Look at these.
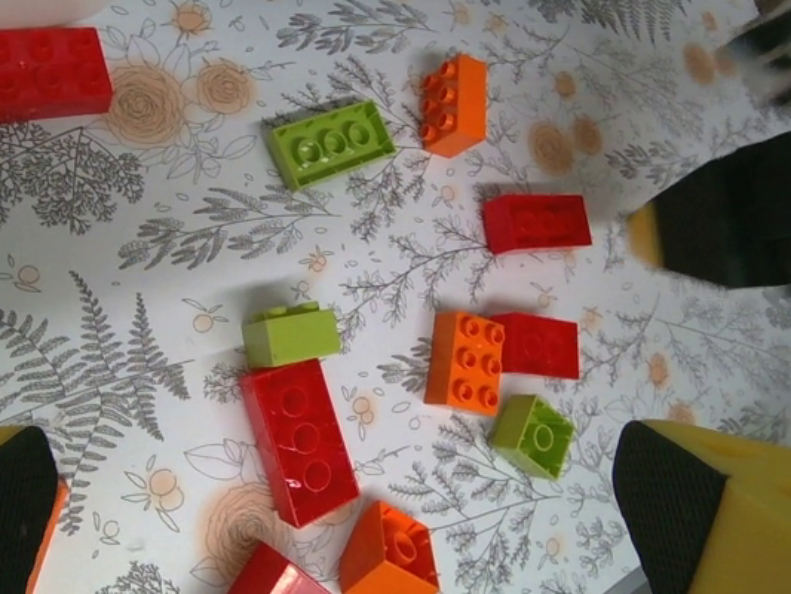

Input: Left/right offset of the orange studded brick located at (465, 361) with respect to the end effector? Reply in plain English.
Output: 0.069 m right, more or less.
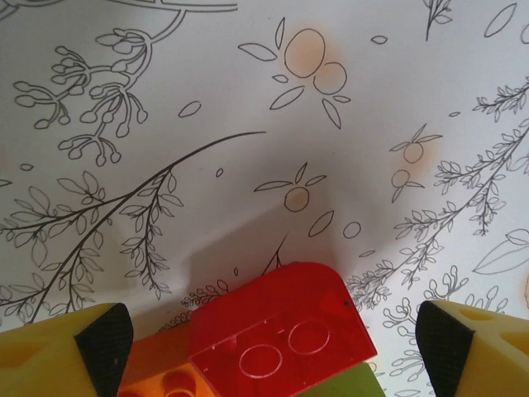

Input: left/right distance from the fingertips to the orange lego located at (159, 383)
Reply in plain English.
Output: Probably 0.034 m left.
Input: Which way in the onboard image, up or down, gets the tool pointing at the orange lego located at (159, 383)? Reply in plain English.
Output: Nudge it down.
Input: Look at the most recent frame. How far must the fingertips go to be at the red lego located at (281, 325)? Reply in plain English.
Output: It measures 0.005 m.
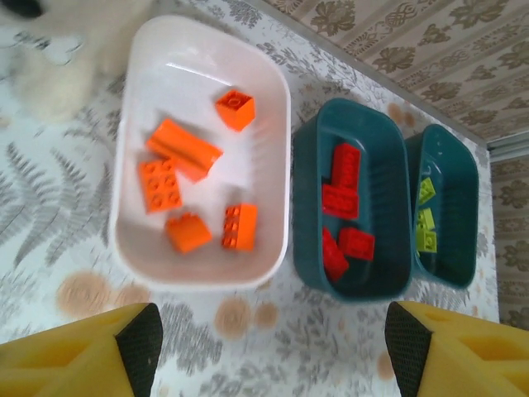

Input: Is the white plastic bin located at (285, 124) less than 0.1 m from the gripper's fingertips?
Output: no
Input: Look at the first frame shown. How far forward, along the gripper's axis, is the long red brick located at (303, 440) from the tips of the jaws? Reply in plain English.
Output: Looks like 0.111 m.
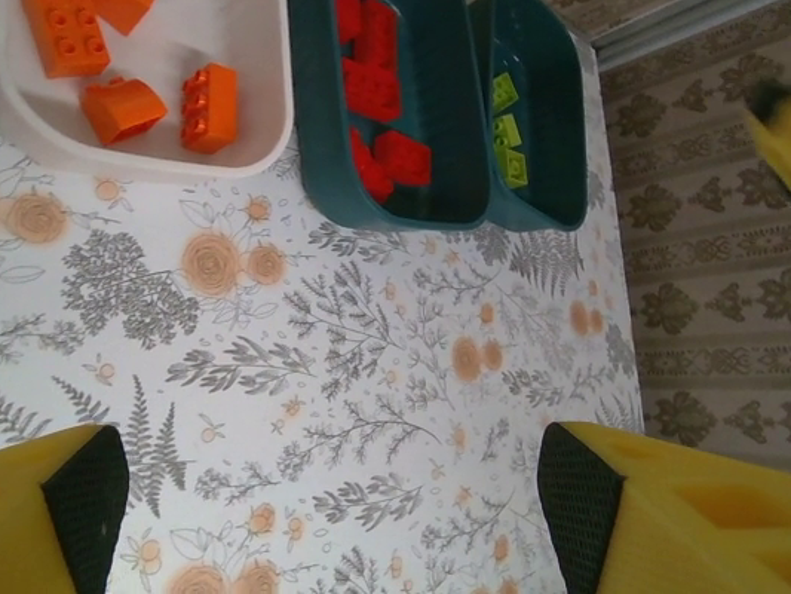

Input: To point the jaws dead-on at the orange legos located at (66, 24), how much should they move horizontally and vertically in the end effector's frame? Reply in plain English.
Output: 0.141 m left and 0.040 m up, then it's aligned.
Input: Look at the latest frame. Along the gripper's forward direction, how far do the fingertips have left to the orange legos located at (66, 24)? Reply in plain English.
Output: About 0.262 m.
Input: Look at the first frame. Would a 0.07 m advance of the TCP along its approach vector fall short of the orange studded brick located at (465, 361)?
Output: yes
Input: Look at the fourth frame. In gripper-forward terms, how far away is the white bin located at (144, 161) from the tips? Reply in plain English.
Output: Around 0.200 m to go.
